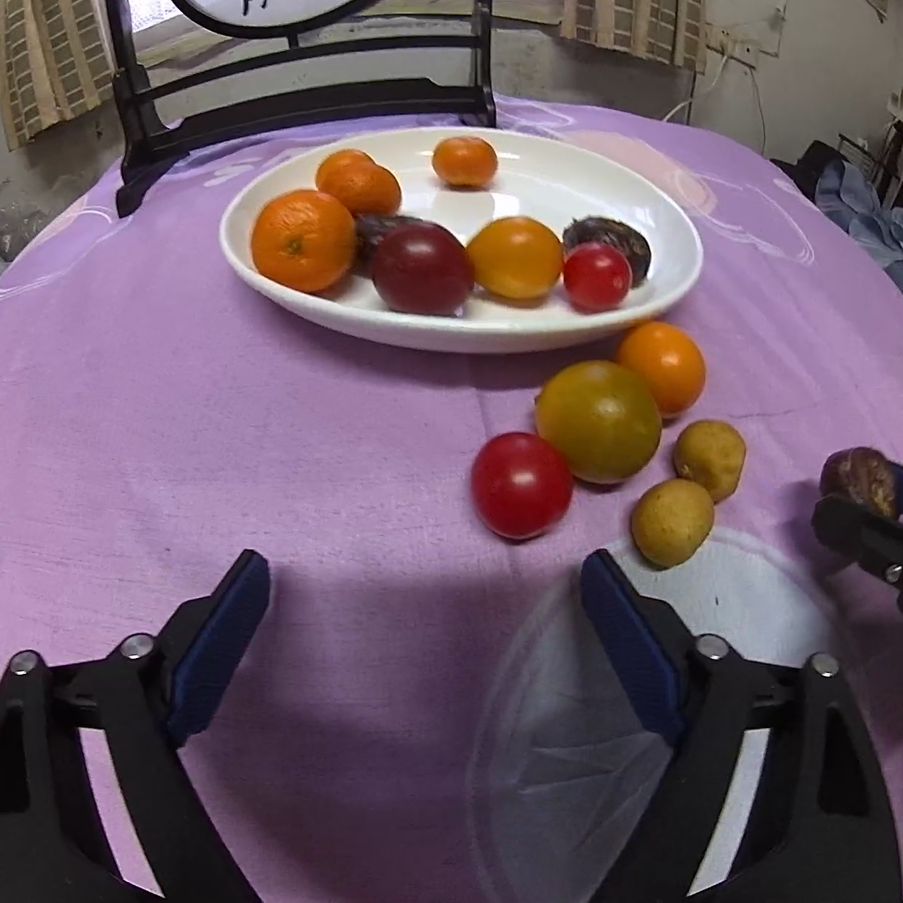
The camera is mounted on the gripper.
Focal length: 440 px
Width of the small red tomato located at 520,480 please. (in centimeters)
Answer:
3 cm wide.
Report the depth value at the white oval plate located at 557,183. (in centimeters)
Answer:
Around 26 cm.
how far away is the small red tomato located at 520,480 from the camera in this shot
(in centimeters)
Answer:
About 12 cm from the camera.
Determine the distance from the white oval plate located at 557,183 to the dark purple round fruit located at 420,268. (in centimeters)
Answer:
I'd say 19 cm.
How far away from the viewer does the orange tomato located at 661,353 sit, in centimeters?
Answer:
Somewhere near 14 cm.
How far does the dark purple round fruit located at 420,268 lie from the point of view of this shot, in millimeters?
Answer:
Looks like 152 mm.
